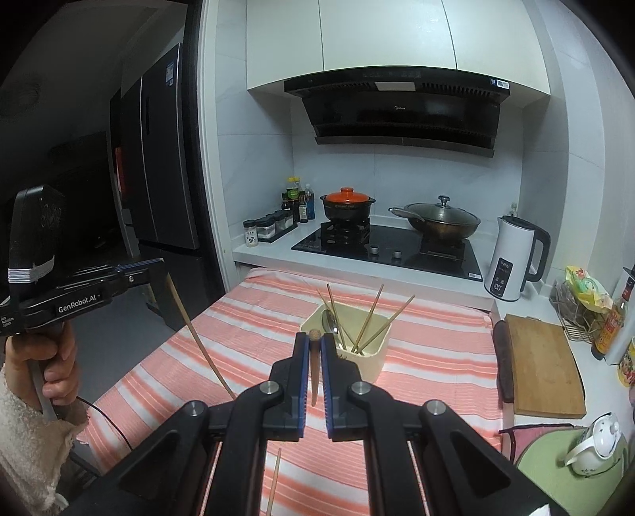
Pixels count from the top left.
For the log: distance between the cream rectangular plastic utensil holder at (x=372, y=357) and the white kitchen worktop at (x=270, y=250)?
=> ~71.0 cm
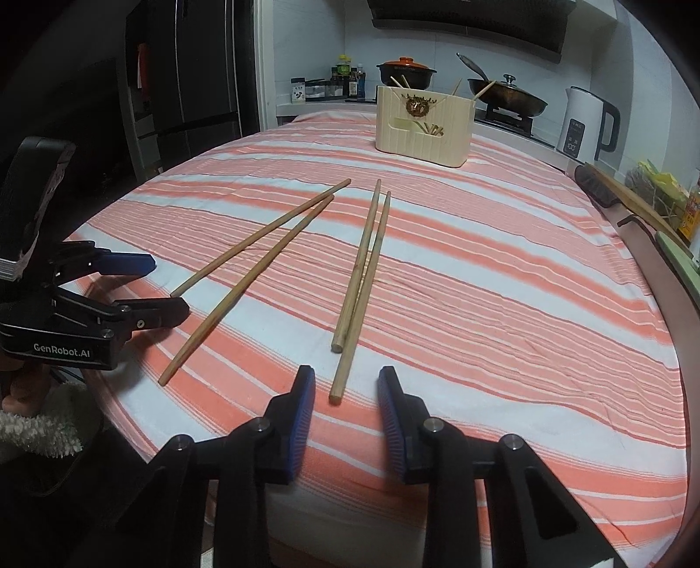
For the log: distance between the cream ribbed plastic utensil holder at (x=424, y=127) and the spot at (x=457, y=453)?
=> ~45.1 cm
